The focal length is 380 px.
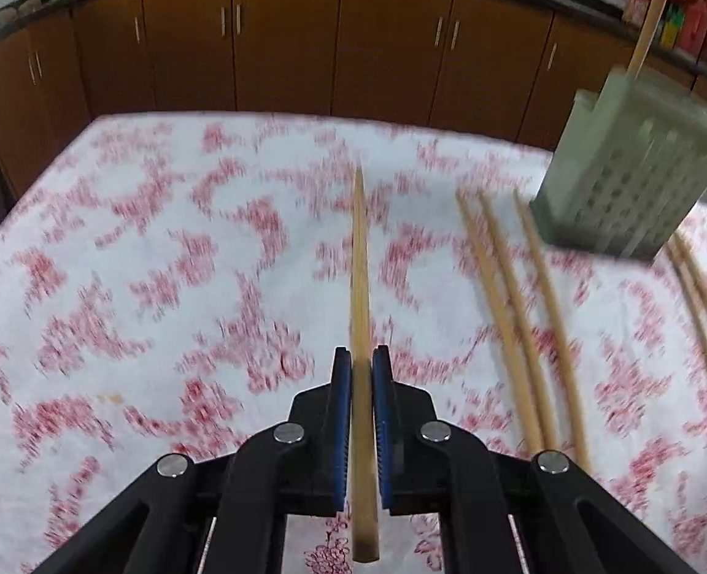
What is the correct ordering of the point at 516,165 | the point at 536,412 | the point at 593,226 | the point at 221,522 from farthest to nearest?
the point at 516,165 > the point at 593,226 > the point at 536,412 > the point at 221,522

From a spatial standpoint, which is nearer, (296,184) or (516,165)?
(296,184)

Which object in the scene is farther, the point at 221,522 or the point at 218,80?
the point at 218,80

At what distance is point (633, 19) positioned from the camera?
1126 millimetres

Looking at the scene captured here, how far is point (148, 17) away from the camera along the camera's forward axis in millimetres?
976

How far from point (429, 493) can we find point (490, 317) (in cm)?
15.9

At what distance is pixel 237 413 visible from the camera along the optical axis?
0.16 m

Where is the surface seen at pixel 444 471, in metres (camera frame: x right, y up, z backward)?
(0.019, -0.039, -0.071)

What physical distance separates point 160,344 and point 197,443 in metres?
0.06

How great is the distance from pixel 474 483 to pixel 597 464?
14.9 cm

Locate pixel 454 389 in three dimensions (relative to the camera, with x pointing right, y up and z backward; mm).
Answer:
(50, -52, -181)

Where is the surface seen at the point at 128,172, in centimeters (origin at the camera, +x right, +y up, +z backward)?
(-19.1, 9.4, -26.9)

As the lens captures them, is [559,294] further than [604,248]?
No

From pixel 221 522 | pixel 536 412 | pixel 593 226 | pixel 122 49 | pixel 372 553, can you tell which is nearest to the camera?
pixel 221 522

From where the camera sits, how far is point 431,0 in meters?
0.96

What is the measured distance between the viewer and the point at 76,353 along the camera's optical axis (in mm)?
166

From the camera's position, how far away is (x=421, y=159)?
0.30m

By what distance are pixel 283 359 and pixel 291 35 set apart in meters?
1.28

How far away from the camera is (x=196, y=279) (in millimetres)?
209

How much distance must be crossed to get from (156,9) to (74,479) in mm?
1489

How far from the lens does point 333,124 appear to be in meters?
0.33

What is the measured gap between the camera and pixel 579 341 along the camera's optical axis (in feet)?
0.67

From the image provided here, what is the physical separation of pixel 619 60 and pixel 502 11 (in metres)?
0.53
